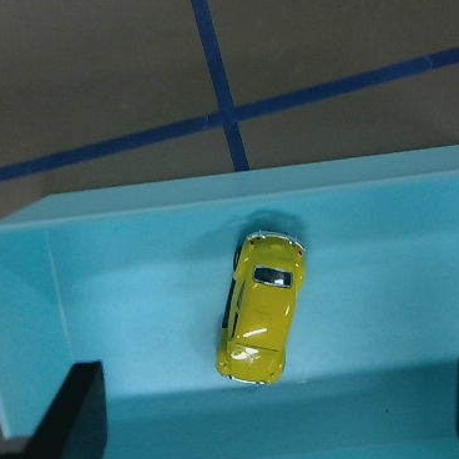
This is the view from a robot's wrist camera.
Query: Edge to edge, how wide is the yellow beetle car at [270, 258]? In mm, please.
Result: Something like 43 millimeters.
